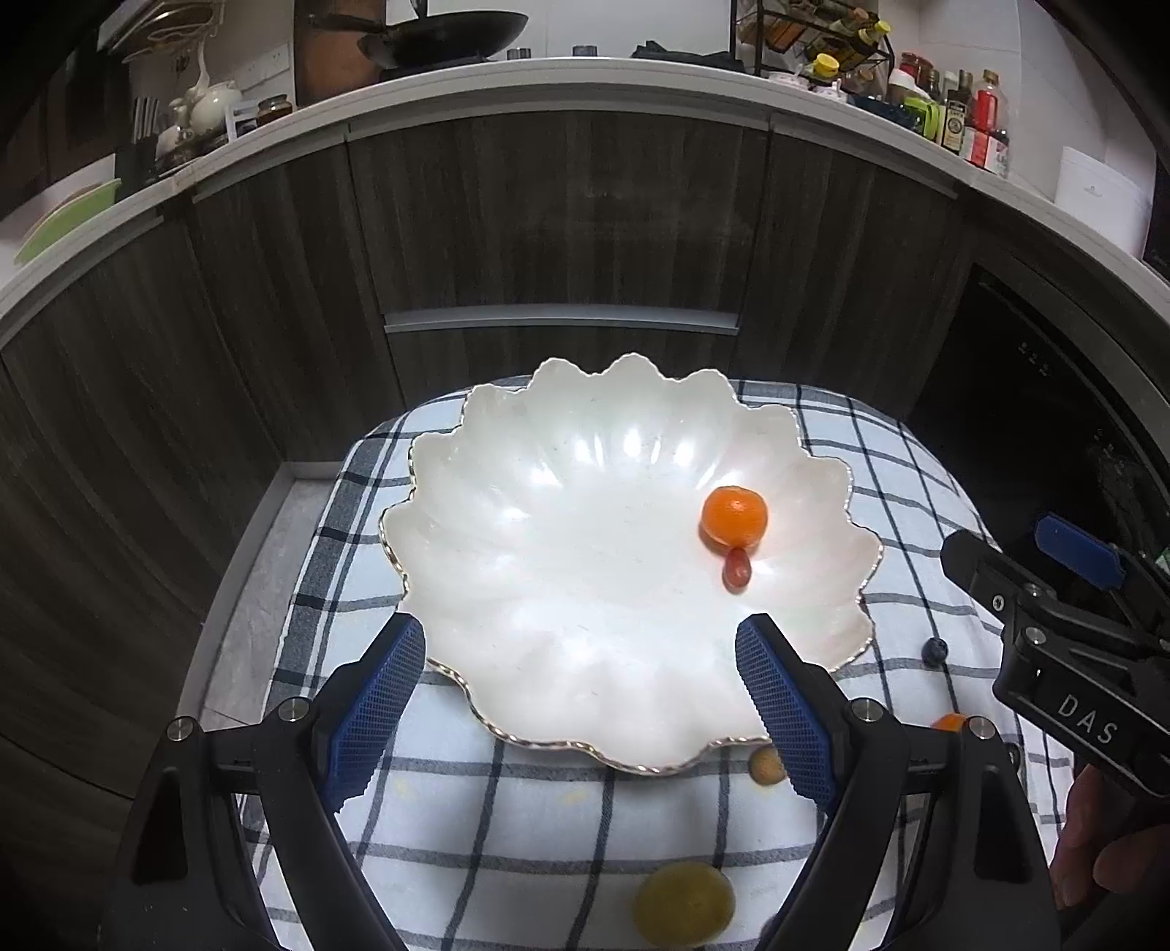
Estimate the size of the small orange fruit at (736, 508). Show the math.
True span ~ 3.9 cm
Opposite edges: (724, 546), (743, 488)
Span in the image = sqrt((743 - 724)**2 + (546 - 488)**2) = 61 px
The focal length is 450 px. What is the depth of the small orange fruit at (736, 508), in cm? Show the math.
Distance = focal length * true span / span in the image = 450 * 3.9 / 61 = 28.8 cm
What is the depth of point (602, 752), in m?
0.16
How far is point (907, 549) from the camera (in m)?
0.29
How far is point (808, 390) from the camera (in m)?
0.42
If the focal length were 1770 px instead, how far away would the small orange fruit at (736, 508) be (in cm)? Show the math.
Distance = focal length * true span / span in the image = 1770 * 3.9 / 61 = 113.2 cm
